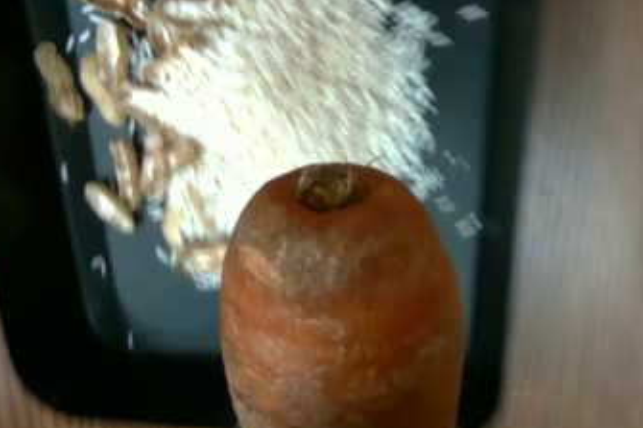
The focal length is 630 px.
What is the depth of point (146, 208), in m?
0.25
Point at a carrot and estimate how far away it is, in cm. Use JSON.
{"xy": [340, 302], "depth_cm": 6.6}
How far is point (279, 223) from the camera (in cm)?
7.0
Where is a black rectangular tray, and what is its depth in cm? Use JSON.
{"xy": [110, 323], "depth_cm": 27.6}
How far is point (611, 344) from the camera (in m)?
0.25
